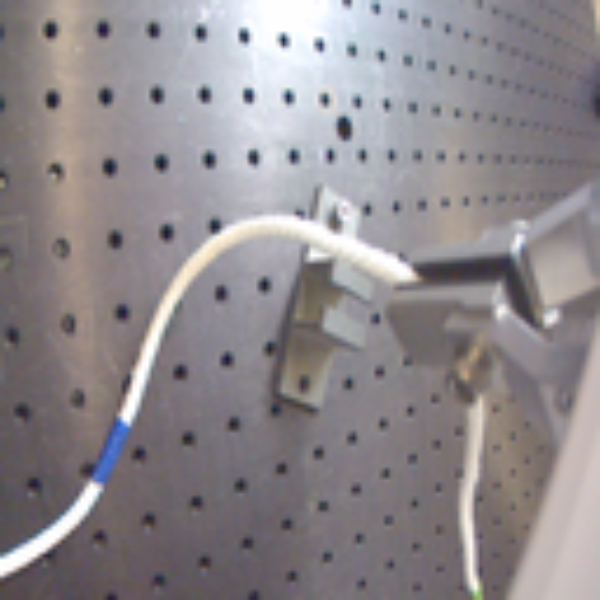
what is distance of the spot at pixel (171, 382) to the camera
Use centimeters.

22.3 centimeters.

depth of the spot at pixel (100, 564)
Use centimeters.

20.2 centimeters.

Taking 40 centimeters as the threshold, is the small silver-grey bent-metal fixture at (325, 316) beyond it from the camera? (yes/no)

No.

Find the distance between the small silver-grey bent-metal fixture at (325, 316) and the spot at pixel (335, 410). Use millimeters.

58 millimeters.

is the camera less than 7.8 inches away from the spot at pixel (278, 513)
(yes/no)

No.

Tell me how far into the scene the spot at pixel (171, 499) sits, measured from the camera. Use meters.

0.222 meters.

